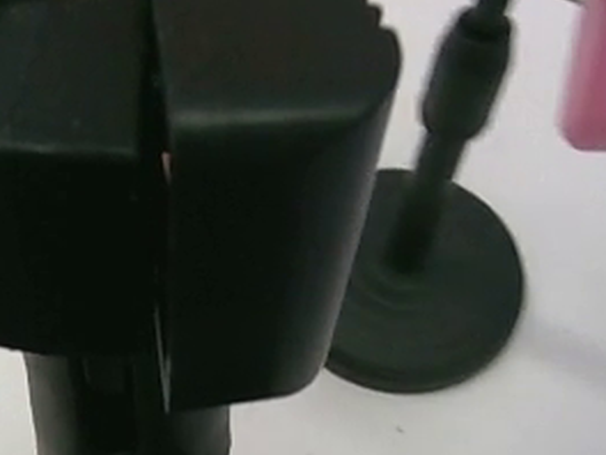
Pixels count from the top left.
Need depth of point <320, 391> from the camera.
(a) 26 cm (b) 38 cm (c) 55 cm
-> b
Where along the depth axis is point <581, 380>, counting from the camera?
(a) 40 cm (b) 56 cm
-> a
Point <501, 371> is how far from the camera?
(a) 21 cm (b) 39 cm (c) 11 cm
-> b
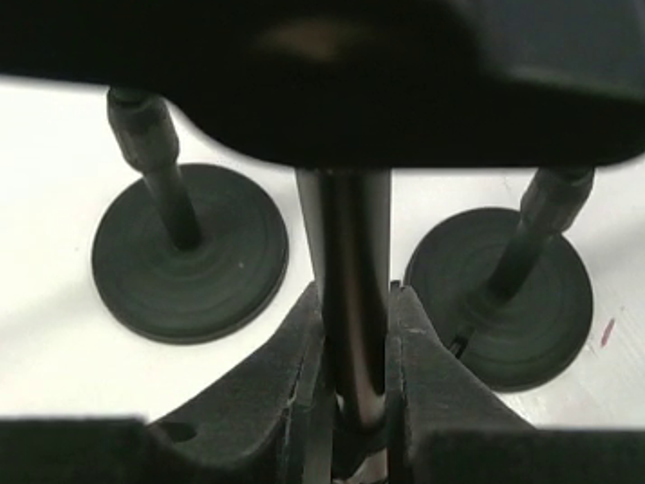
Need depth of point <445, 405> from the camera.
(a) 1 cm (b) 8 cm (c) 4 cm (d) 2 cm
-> b
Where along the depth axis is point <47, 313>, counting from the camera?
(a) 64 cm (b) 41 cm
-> b
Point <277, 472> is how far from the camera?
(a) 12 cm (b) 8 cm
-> b
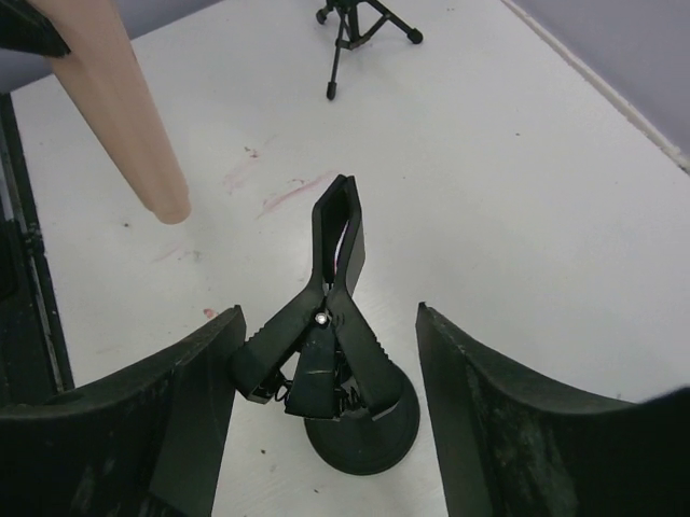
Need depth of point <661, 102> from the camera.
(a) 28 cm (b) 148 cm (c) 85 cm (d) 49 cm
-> d
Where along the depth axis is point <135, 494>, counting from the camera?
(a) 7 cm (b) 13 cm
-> a
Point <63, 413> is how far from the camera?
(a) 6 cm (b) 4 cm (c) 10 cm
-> a
